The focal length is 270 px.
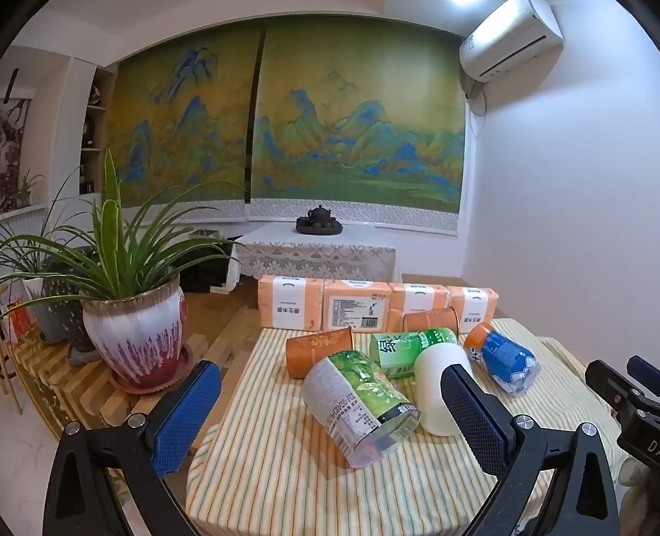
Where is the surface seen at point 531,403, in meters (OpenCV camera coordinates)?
(0.296, 0.193, 0.269)

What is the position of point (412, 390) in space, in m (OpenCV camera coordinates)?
(0.111, 0.163, 0.319)

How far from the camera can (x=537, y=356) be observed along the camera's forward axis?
372 mm

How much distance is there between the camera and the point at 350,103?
5.183 feet

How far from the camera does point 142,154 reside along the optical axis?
1.644 metres

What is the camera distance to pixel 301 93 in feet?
5.118

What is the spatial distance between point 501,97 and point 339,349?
6.084 ft

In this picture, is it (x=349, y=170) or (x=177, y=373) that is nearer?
(x=177, y=373)

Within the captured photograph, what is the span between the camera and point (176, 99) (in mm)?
1527

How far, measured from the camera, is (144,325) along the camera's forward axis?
0.835 feet

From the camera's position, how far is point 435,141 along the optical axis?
64.34 inches

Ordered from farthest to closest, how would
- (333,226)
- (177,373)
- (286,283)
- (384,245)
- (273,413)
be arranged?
(333,226) > (384,245) > (286,283) > (177,373) > (273,413)

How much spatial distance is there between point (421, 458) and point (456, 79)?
222.8 cm

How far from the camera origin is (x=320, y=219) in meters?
1.382

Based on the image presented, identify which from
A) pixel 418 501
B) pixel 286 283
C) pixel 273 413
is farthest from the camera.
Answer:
pixel 286 283

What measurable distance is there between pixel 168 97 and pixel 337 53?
1.345 meters

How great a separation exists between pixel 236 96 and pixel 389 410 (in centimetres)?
204.2

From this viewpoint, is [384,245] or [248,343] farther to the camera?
[384,245]

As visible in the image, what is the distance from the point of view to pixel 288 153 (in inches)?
66.68

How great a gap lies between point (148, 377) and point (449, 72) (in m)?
2.307

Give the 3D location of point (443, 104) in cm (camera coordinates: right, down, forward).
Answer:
(81.2, -119.9, 154.3)

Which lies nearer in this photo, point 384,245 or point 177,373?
point 177,373

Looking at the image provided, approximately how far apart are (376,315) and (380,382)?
0.777 ft
